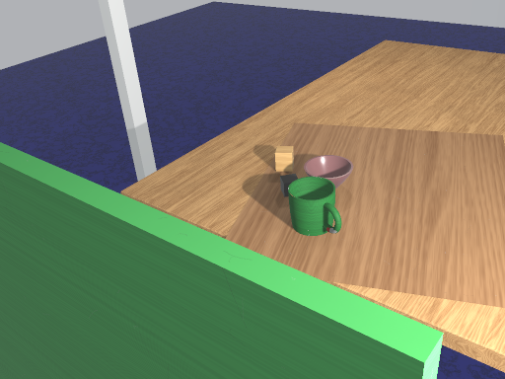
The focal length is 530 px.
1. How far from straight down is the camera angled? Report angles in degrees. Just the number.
59
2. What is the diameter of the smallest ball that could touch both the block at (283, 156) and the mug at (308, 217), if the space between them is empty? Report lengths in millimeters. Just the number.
139
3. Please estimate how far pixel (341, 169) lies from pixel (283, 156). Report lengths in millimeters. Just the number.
110
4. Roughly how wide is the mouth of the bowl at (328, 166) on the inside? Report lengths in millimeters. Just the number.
78
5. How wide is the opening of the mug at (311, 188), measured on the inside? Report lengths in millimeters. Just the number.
67
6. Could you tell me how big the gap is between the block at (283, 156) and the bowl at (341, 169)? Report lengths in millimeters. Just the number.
41
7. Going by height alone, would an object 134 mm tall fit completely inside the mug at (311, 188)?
No
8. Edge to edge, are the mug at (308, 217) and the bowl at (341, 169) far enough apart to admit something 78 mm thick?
No
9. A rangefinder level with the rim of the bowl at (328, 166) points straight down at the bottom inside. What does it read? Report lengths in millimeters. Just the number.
35
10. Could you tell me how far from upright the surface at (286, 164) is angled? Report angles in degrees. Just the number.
1
